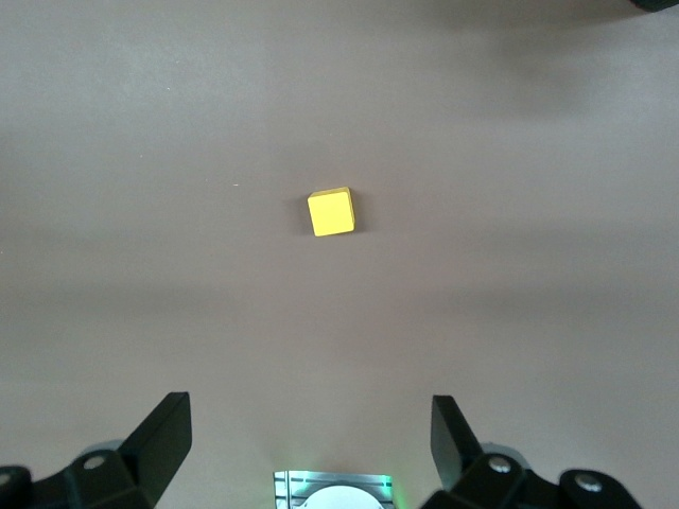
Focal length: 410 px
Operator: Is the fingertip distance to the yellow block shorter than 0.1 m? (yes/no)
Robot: no
